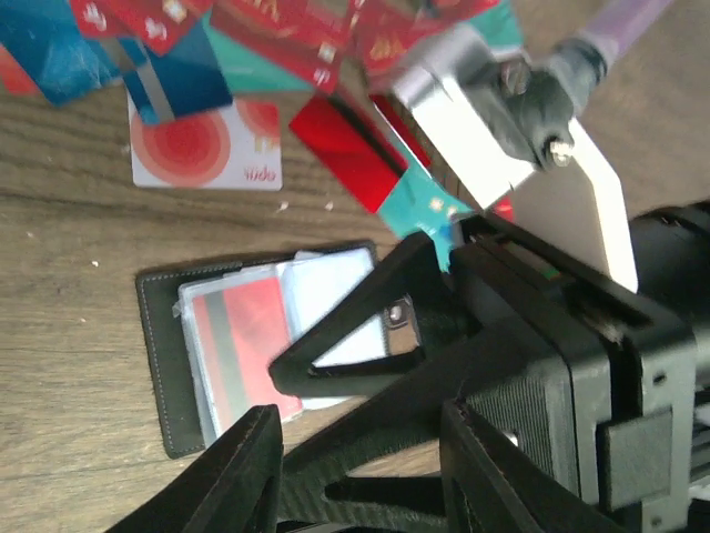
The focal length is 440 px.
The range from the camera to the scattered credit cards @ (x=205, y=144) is 25.3 cm.
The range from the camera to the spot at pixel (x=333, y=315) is 15.5 cm.
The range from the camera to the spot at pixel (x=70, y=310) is 21.8 cm.
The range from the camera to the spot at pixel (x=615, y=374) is 9.4 cm.
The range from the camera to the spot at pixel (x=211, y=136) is 25.4 cm.
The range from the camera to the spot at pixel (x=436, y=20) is 34.4 cm.
